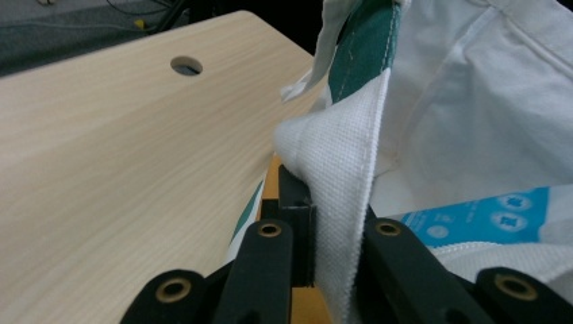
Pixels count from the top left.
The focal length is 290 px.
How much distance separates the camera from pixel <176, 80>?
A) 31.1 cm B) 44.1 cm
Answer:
B
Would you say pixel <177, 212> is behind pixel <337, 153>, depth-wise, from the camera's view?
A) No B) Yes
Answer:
B
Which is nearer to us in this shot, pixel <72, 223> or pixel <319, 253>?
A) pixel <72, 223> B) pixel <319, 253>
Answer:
B
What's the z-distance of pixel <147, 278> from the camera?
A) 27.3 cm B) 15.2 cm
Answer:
A
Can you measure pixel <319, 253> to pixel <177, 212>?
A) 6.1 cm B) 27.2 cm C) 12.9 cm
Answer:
B
